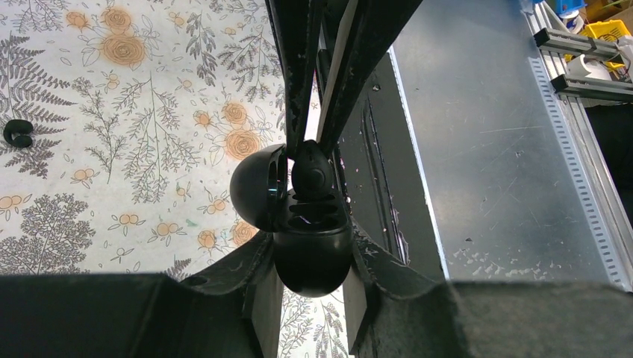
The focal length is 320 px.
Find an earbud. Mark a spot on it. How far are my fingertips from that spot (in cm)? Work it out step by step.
Where the fingertips would meet: pixel (313, 222), depth ≈ 14.9 cm
Earbud: pixel (19, 127), depth ≈ 29.7 cm
Forward = object depth − fingertip depth = 29.7 − 14.9 = 14.8 cm
Right of the fingertips ≈ -27.7 cm
Down from the fingertips ≈ -7.0 cm
Distance = √(forward² + right² + down²) = √(14.8² + (-27.7)² + (-7.0)²) = 32.2 cm
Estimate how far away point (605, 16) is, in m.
2.337
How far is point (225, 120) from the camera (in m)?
0.382
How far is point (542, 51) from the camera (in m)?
0.673
